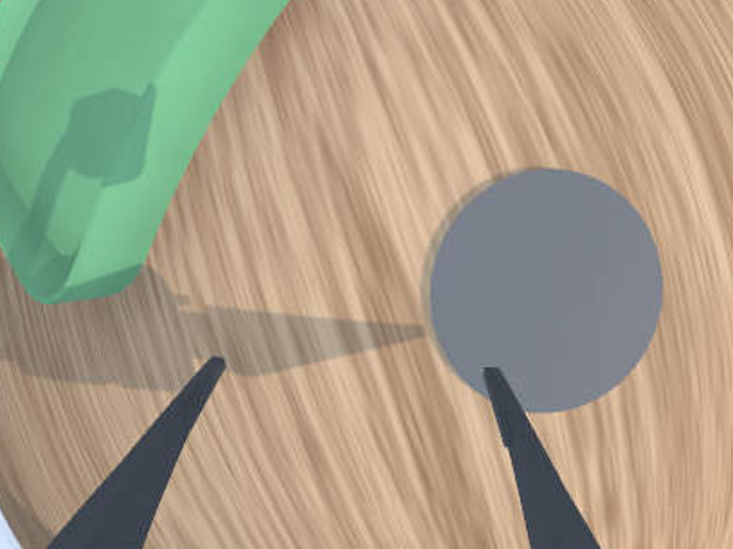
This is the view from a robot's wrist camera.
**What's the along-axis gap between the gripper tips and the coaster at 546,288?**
1.0 inches

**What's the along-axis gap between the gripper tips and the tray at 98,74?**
4.4 inches

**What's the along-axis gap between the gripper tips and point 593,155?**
1.7 inches

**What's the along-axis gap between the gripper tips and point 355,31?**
3.1 inches

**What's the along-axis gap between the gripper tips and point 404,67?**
2.7 inches

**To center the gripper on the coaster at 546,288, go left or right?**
right

